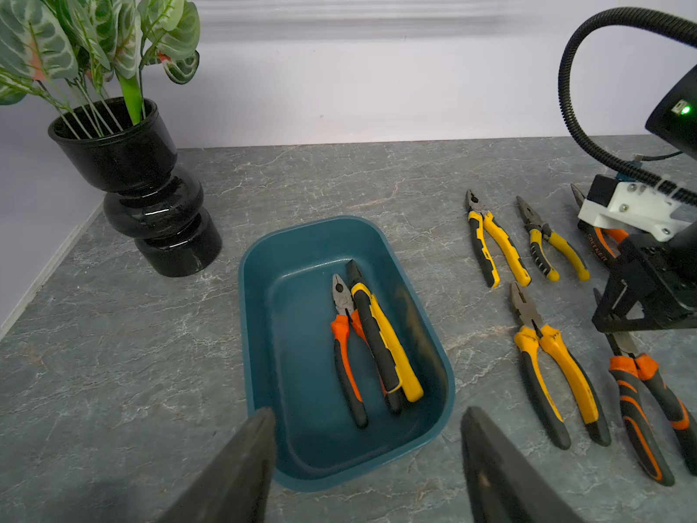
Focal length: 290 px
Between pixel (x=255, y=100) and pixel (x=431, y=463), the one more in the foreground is pixel (x=431, y=463).
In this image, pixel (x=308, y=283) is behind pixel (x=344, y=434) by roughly 0.107 m.
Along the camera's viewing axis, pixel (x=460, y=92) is 0.552 m out.
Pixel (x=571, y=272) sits 0.377 m from the camera.
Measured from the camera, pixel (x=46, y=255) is 0.441 m away.
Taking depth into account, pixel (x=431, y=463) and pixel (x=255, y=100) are 0.606 m apart.
